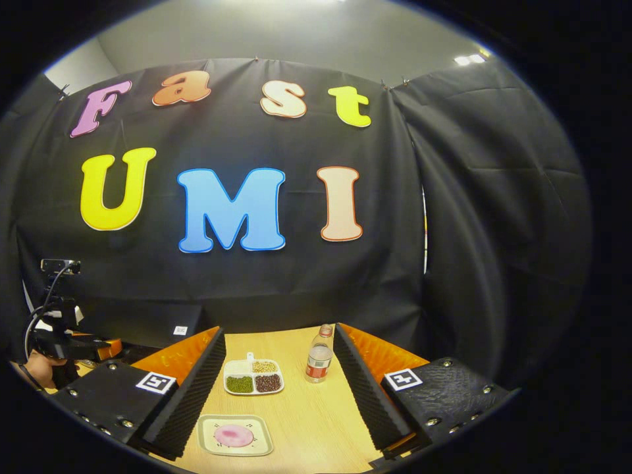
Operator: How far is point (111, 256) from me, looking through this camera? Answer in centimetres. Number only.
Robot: 43.5
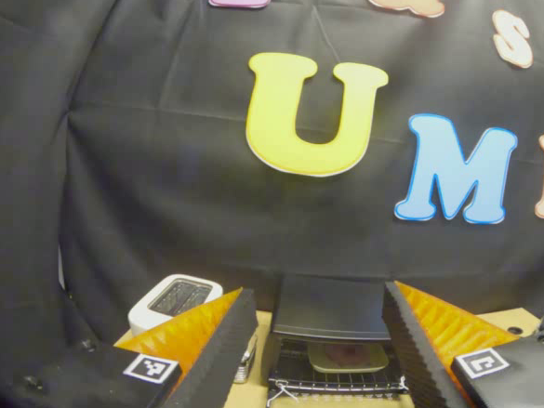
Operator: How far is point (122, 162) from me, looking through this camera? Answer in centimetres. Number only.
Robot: 72.0
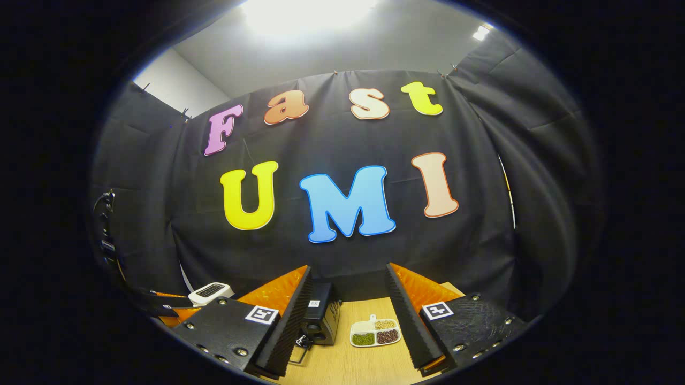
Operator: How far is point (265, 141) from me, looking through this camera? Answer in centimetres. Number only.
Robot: 67.0
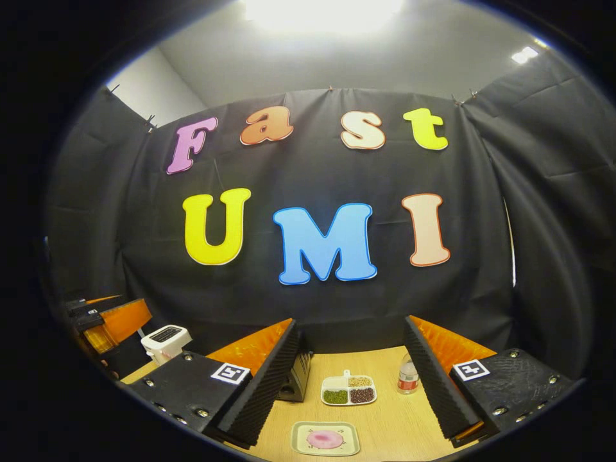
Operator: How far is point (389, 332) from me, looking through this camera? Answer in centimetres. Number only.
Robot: 63.8
